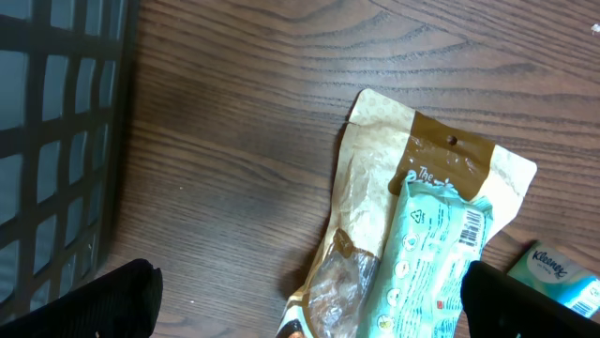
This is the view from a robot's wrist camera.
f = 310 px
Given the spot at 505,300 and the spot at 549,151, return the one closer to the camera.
Going with the spot at 505,300.

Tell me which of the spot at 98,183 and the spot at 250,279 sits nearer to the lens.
The spot at 98,183 is the nearer one.

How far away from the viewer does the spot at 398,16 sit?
The spot at 398,16 sits about 20.8 cm away.

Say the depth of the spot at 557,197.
24.7 cm or so.

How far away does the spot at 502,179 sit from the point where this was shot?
Estimated at 23.1 cm.

